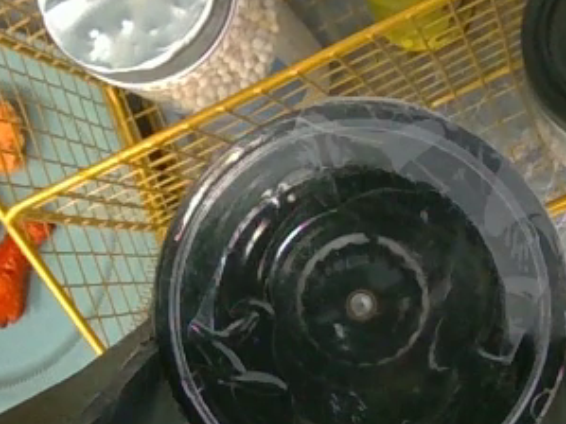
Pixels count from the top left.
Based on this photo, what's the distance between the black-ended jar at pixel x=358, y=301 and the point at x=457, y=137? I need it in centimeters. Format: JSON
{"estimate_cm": 2.9}
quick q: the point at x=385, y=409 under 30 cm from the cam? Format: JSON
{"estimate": true}
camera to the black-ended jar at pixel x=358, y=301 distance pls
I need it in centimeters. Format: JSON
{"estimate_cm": 12.5}
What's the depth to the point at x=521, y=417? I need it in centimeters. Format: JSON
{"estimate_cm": 12.0}
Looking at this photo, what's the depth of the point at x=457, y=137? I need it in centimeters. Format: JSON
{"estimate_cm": 12.4}
